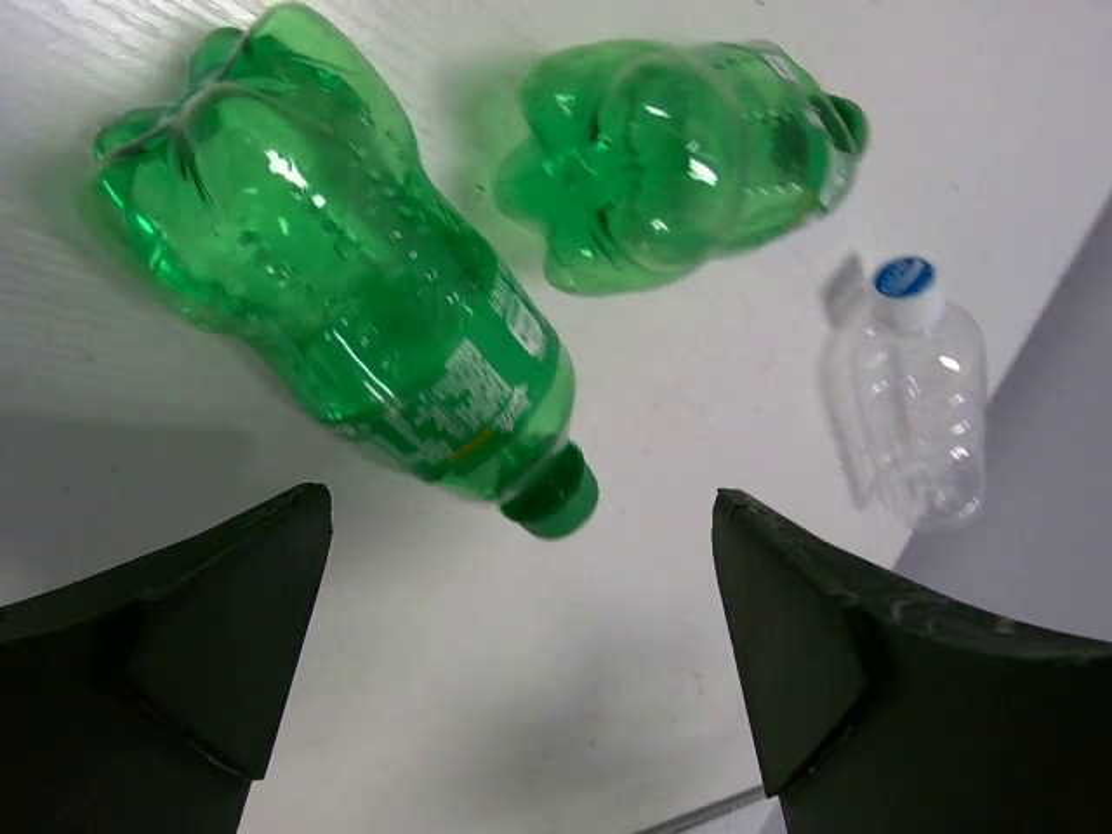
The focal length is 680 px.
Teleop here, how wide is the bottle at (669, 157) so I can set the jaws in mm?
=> 53 mm.
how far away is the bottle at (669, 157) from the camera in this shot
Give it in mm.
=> 155 mm.
